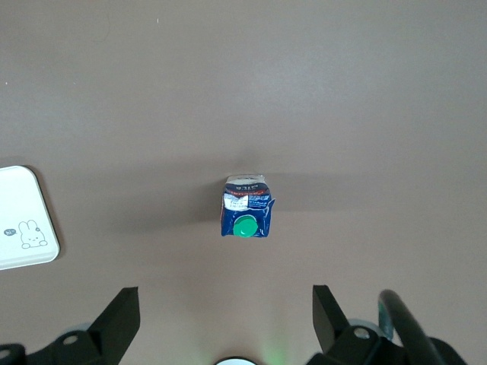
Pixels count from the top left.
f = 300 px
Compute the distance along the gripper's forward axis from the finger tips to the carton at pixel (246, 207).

Around 25cm.

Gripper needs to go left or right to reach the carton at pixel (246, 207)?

Right.

